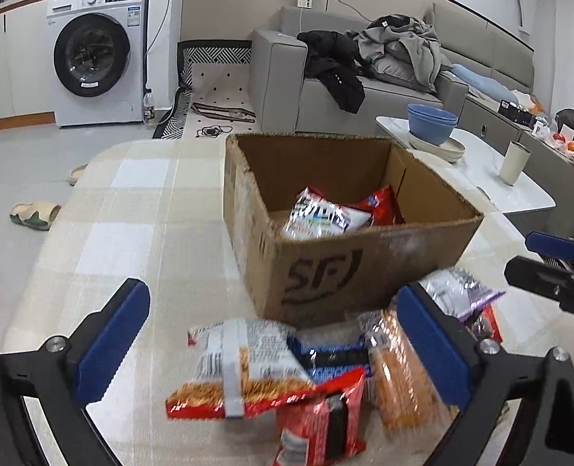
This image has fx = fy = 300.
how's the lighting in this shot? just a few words bright and fairly even
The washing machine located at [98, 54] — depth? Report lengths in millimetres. 1717 mm
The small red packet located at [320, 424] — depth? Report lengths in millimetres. 189 mm
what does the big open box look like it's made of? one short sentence it looks like it's made of brown cardboard.
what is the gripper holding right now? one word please nothing
